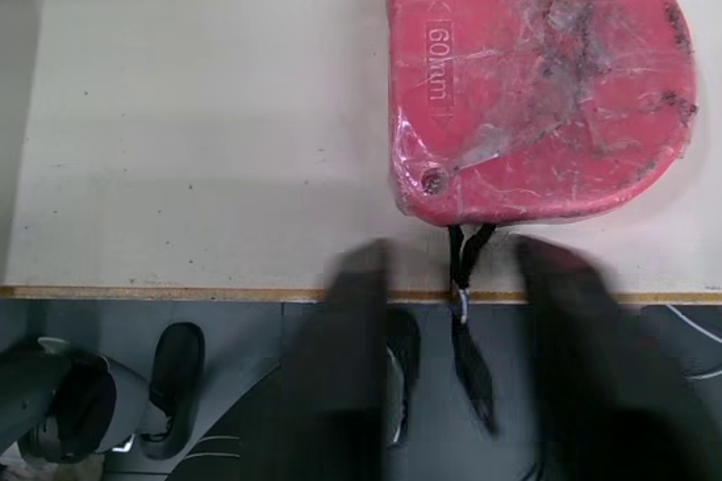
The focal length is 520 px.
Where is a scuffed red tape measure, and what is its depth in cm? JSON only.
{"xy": [533, 79], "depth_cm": 9.7}
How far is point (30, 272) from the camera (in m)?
0.108
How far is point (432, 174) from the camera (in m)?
0.095
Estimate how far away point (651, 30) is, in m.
0.098
